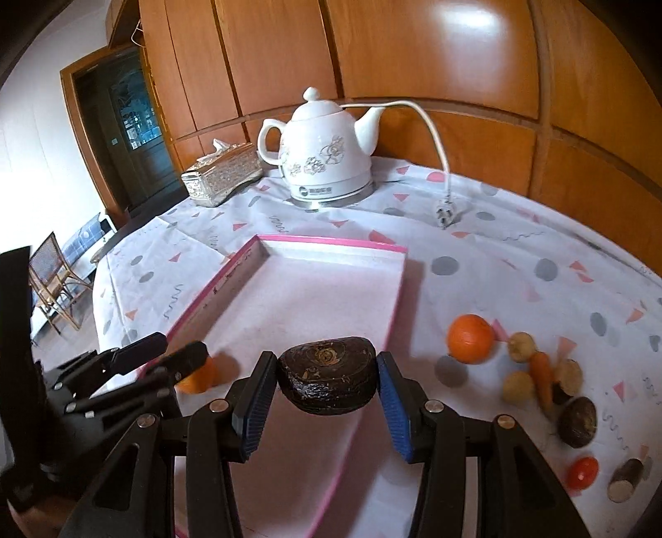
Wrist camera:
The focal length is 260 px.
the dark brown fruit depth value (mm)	100
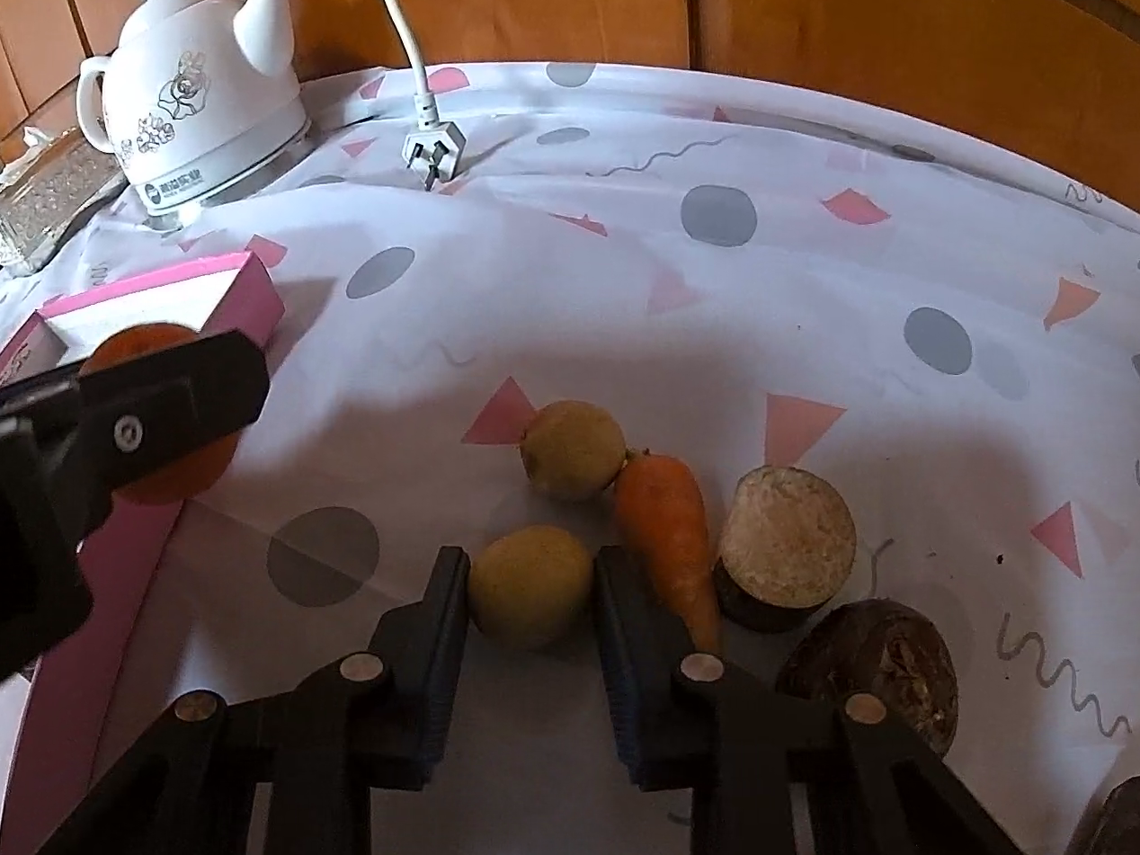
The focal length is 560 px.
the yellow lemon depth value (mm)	104
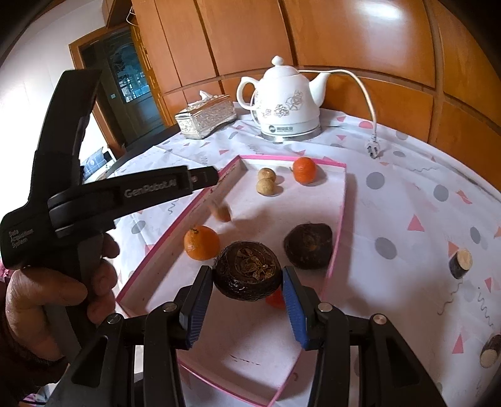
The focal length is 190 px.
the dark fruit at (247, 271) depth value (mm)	111
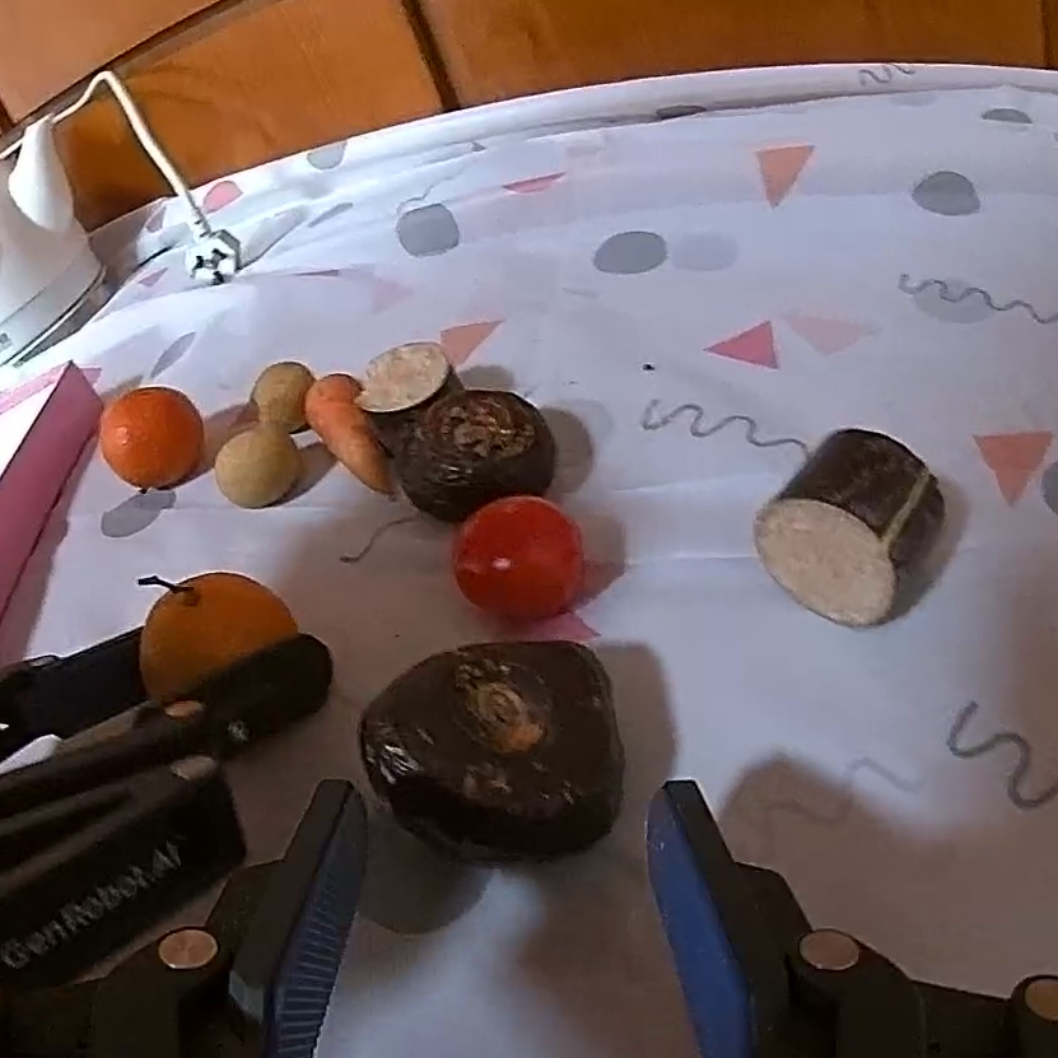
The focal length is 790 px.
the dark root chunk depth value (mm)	133
